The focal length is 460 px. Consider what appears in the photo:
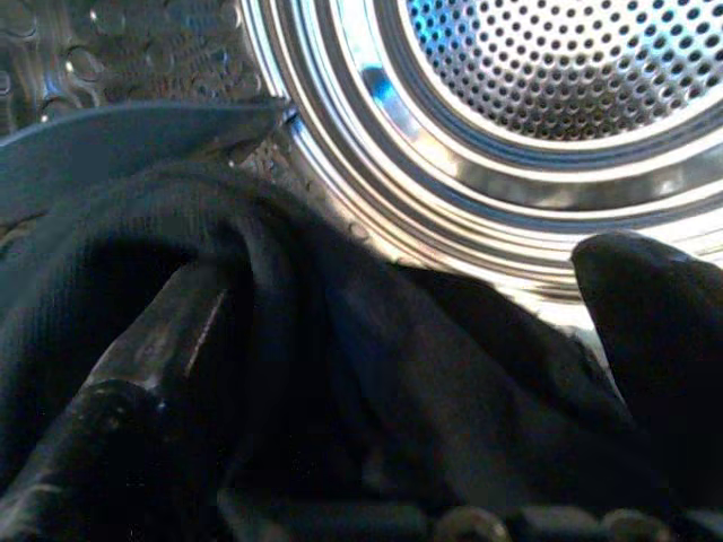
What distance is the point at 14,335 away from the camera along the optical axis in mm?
70

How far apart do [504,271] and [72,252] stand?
41.6 cm

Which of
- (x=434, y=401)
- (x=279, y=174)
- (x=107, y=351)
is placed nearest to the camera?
(x=107, y=351)

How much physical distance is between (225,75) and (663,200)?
0.40 metres

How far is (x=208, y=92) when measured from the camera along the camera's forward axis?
1.352 ft

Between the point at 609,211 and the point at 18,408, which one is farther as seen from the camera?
the point at 609,211

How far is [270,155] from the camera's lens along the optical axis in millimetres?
449

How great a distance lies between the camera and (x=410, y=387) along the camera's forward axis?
8.3cm

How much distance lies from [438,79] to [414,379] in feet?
1.40

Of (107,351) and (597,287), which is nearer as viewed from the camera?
(107,351)

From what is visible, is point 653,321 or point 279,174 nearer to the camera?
point 653,321

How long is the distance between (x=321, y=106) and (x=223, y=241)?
1.357 ft

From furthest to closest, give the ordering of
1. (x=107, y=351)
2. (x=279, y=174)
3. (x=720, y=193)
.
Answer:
1. (x=279, y=174)
2. (x=720, y=193)
3. (x=107, y=351)

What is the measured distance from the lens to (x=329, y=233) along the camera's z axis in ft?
0.30

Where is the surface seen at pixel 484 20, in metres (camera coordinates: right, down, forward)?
(0.114, -0.228, 0.425)

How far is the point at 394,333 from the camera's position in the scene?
0.09 m

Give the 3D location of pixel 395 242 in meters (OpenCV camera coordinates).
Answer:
(0.035, -0.024, 0.473)

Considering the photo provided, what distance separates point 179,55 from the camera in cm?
37.6

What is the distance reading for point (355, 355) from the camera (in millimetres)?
85

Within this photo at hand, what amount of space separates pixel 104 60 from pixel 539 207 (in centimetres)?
38.2

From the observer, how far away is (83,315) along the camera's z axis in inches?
2.92

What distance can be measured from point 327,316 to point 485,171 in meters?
0.40

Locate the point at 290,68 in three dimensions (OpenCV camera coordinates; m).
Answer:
(-0.070, -0.193, 0.447)
